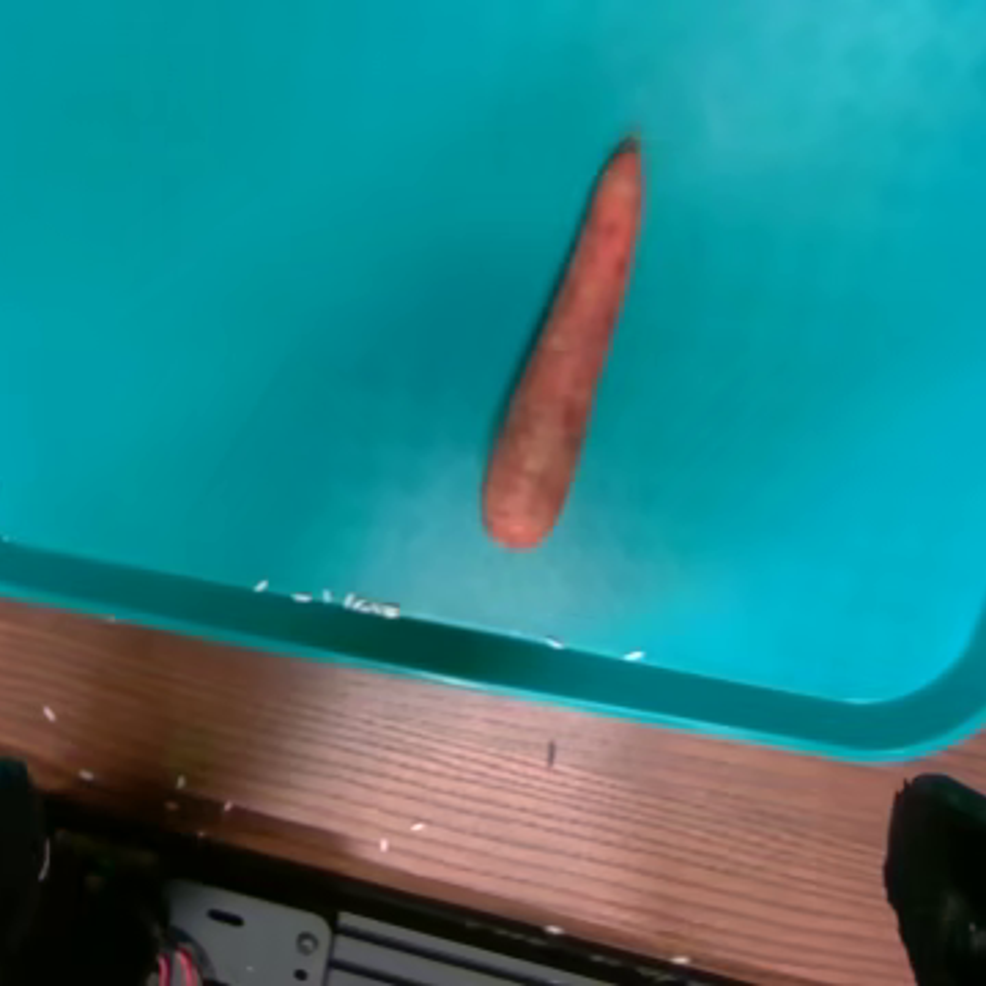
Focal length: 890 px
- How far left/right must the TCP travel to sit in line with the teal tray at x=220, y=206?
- Probably 8.1 centimetres left.
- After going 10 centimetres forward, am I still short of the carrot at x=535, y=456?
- Yes
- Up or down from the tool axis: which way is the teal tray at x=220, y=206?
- It's up in the gripper's frame.
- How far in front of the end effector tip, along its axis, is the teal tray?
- The teal tray is 22.9 centimetres ahead.
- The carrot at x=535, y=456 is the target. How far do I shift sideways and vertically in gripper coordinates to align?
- Move the gripper 2.0 centimetres right and 3.8 centimetres down.
